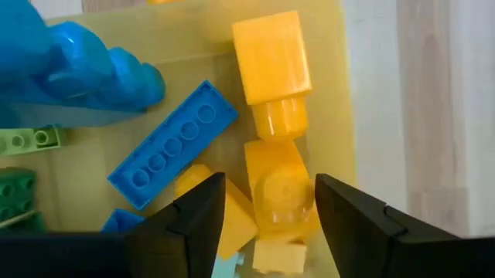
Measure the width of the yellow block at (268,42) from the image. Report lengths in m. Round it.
~0.03 m
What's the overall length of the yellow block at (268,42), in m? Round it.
~0.06 m
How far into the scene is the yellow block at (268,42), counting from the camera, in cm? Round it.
~12 cm
